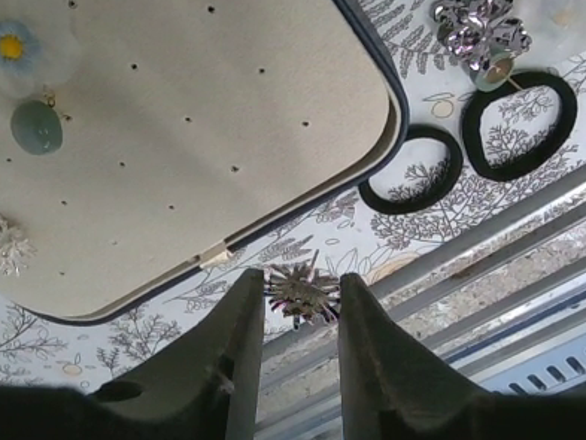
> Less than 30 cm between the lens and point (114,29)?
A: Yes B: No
A
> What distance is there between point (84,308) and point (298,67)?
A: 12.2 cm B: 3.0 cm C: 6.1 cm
A
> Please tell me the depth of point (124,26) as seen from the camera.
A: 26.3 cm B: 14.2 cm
B
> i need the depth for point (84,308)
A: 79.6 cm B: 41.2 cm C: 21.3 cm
C
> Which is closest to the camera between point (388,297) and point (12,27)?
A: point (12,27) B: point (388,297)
A
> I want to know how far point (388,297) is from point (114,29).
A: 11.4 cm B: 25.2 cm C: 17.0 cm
C
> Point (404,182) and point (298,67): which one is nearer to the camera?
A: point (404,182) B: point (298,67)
B
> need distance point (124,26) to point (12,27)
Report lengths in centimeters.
2.6 cm
